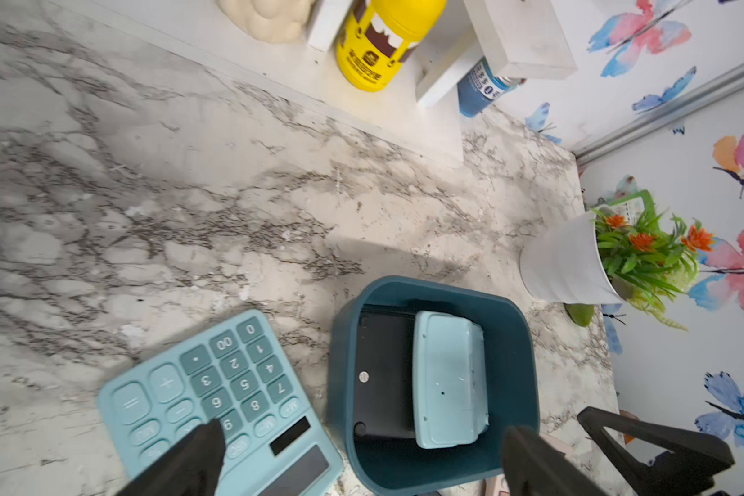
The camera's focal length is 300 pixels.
Q: Which direction along the image's vertical axis must the gripper shift to point at the dark teal storage box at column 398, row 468?
A: Down
Q: What forward distance along the approach axis separates the fingertips from the dark teal storage box, in centimetres?
A: Approximately 10.0 centimetres
Q: Align with the dark teal storage box: left or right?
A: Right
